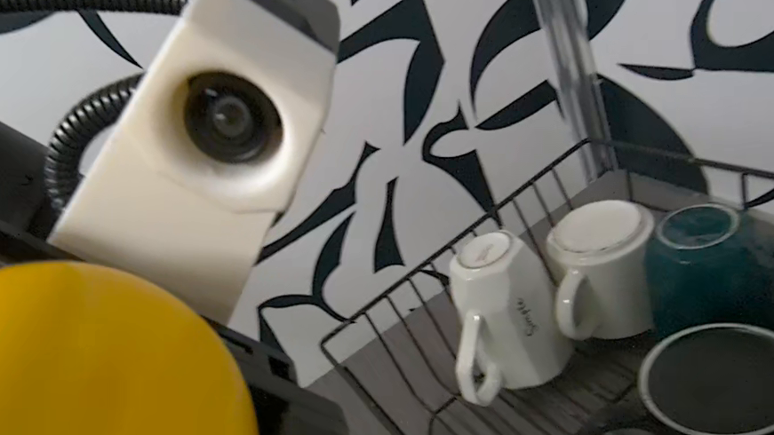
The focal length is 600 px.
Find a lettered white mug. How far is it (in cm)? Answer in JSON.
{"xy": [513, 328], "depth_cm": 47.3}
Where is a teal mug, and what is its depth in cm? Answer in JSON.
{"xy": [702, 272], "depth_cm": 37.4}
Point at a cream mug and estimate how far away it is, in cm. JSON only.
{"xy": [600, 272], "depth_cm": 46.6}
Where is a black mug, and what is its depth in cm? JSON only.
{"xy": [720, 409], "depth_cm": 30.6}
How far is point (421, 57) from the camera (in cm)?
66.7
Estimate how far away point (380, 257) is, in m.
0.728
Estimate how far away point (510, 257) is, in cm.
46.0
